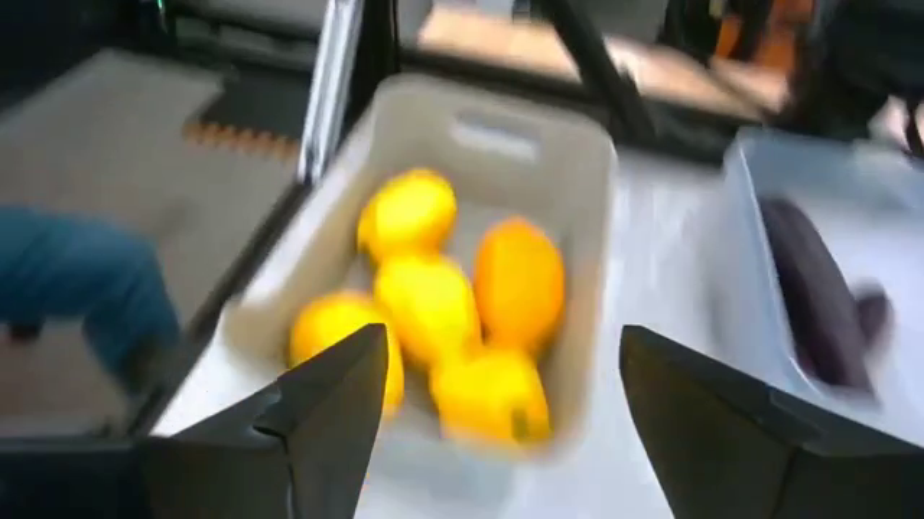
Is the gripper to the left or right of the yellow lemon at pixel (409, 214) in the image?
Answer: Right
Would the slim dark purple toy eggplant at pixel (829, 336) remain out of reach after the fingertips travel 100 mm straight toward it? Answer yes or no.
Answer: Yes
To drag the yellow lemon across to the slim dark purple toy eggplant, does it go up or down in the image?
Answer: Down
